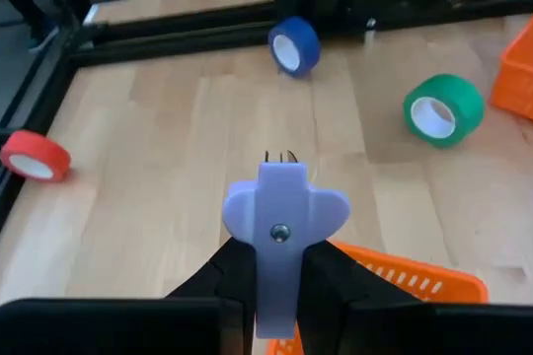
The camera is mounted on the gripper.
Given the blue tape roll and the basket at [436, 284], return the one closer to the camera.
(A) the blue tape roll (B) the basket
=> B
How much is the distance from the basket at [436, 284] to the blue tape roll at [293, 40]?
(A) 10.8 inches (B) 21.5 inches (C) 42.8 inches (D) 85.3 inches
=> A
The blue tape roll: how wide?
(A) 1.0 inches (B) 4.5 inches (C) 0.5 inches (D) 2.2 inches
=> D
